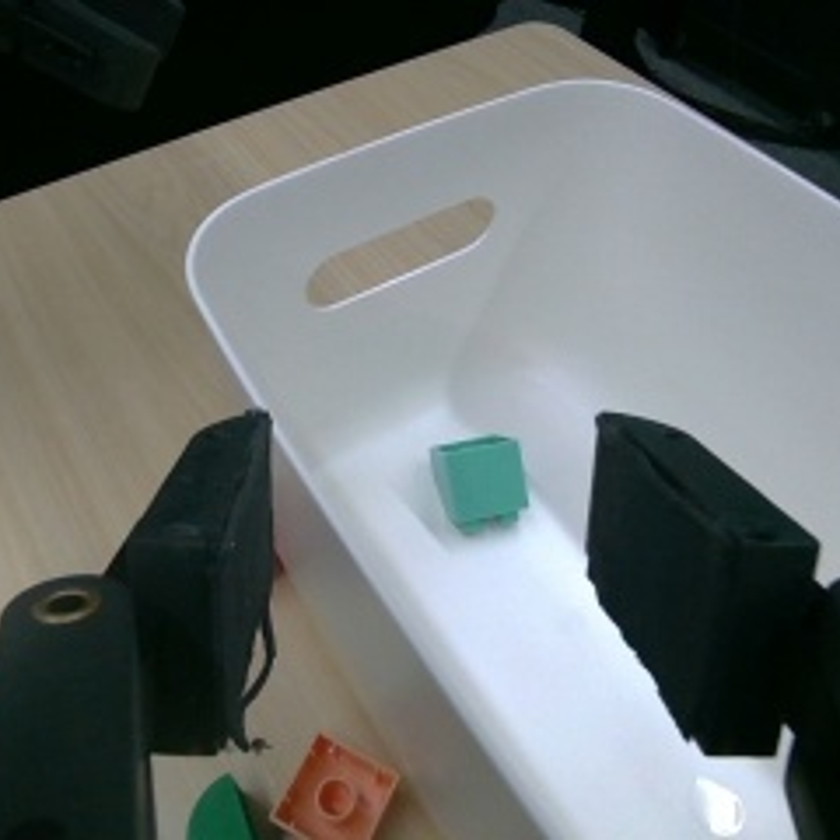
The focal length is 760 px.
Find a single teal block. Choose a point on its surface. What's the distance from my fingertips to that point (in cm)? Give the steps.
Where the fingertips would meet: at (425, 464), depth ~ 11.2 cm
Single teal block: at (481, 481), depth ~ 30.5 cm
Ahead = object depth - fingertip depth = 30.5 - 11.2 = 19.3 cm
Right of the fingertips ~ 3.7 cm
Down from the fingertips ~ 1.8 cm
Total distance = sqrt(ahead**2 + right**2 + down**2) = sqrt(19.3**2 + 3.7**2 + 1.8**2) = 19.7 cm
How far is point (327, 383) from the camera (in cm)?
31.0
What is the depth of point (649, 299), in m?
0.304
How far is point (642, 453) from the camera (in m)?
0.089
